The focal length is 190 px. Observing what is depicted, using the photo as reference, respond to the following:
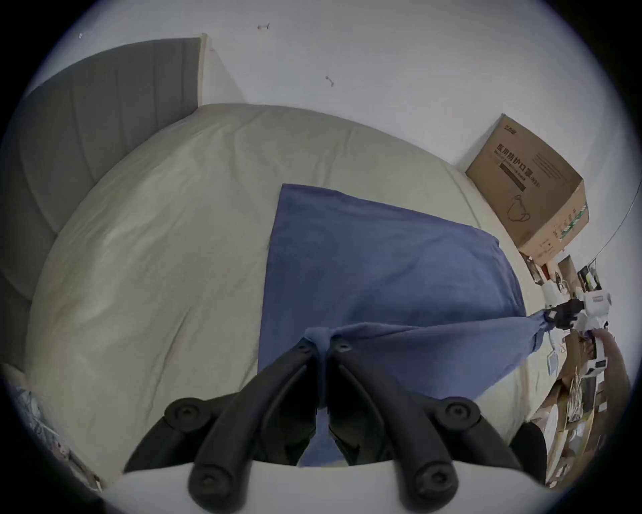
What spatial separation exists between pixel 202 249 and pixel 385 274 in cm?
24.1

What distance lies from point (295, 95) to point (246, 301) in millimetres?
879

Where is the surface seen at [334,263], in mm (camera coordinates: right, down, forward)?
(17, 7, 242)

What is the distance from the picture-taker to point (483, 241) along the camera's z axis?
0.409m

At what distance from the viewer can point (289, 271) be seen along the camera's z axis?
0.219m

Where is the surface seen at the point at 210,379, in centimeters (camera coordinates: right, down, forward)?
(-10.2, 11.2, 13.2)

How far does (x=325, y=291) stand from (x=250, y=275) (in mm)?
87

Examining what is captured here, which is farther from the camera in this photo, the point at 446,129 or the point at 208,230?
the point at 446,129

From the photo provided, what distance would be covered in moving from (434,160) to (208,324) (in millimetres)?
1022

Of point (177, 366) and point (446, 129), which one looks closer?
point (177, 366)

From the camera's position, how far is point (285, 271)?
217mm

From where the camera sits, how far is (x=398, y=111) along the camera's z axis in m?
0.668

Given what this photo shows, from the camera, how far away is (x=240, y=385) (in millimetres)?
138

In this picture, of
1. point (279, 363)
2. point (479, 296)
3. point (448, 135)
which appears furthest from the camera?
point (448, 135)

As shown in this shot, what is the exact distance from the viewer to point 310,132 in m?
0.501

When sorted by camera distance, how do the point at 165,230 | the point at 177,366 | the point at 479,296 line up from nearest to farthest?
the point at 177,366
the point at 165,230
the point at 479,296

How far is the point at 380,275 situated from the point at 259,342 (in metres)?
0.172

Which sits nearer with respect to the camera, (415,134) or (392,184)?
(392,184)

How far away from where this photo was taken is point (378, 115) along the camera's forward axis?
697 millimetres

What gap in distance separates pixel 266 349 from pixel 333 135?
1.996 ft

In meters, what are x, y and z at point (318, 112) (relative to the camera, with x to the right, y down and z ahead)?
(-0.011, -0.650, 0.693)

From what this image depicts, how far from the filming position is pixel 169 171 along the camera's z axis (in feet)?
0.887

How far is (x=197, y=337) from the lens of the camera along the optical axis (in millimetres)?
150
